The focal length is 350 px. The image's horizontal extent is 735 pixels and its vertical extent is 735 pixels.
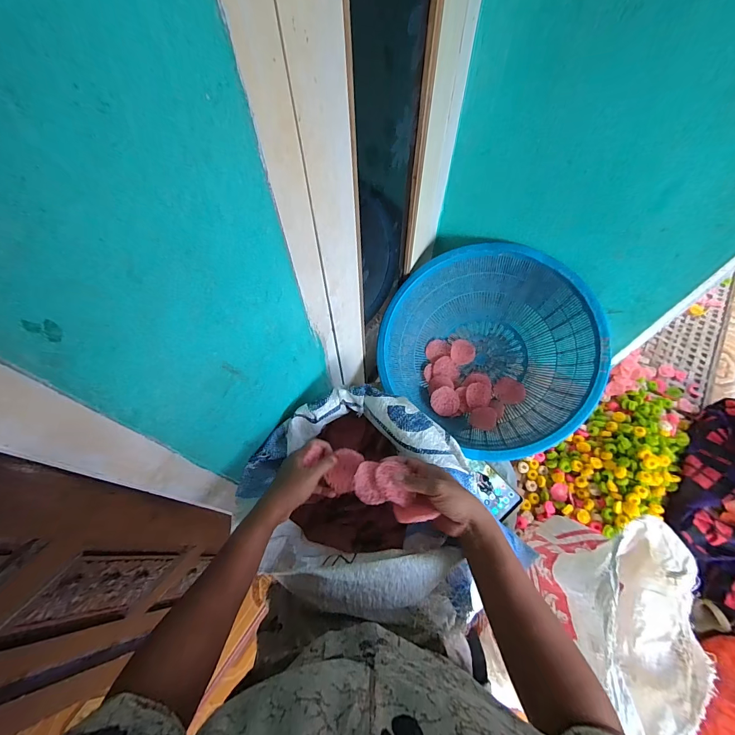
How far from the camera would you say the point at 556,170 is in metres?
0.596

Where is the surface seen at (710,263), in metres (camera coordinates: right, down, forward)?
(0.555, -0.168, 0.567)

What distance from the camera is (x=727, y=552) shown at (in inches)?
45.53

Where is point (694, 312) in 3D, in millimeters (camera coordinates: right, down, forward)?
(1710, -291, 1835)

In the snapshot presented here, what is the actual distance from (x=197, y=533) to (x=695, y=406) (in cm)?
198.9

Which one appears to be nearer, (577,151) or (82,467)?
(82,467)

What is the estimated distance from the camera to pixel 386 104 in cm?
42.7

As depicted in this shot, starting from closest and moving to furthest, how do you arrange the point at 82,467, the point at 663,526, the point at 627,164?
1. the point at 82,467
2. the point at 627,164
3. the point at 663,526

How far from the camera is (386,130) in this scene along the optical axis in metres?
0.457

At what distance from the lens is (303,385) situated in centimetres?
59.9

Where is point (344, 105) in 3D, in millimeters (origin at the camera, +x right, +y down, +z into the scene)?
(-22, -260, 348)

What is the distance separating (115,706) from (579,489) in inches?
57.89

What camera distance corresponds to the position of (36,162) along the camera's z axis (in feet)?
0.591

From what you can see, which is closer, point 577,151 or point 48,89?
point 48,89

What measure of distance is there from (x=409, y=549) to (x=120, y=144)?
0.541 m

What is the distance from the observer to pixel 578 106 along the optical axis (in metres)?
0.516

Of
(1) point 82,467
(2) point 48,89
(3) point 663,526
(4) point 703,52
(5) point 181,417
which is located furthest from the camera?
(3) point 663,526

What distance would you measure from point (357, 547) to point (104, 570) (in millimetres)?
407

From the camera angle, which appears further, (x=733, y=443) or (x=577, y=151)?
(x=733, y=443)

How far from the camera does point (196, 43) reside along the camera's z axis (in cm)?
21.2

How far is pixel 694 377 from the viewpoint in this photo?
164.0 centimetres

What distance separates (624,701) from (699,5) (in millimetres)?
864

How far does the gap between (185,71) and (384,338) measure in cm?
60.4
